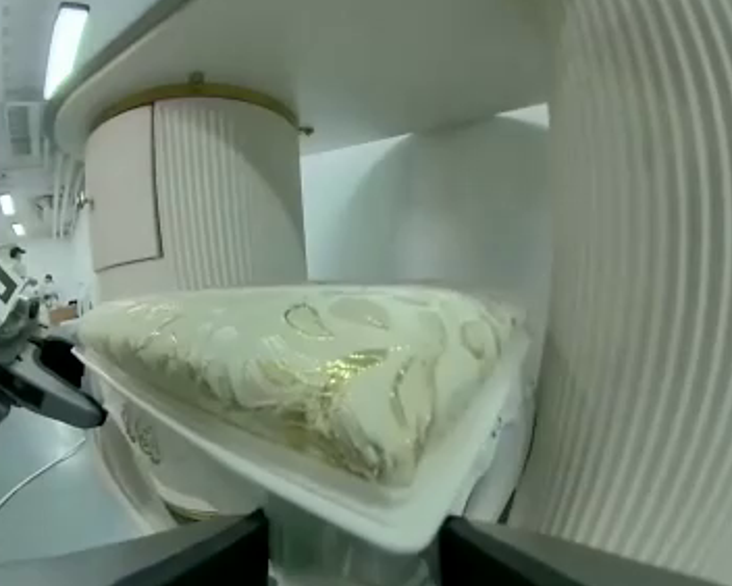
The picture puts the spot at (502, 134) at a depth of 58 cm.
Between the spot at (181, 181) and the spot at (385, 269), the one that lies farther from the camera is the spot at (385, 269).
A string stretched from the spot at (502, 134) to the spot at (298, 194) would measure 40 cm.
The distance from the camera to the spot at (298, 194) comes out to 58 cm.
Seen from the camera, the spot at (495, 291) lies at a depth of 61 cm.
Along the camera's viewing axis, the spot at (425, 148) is 68 cm out.
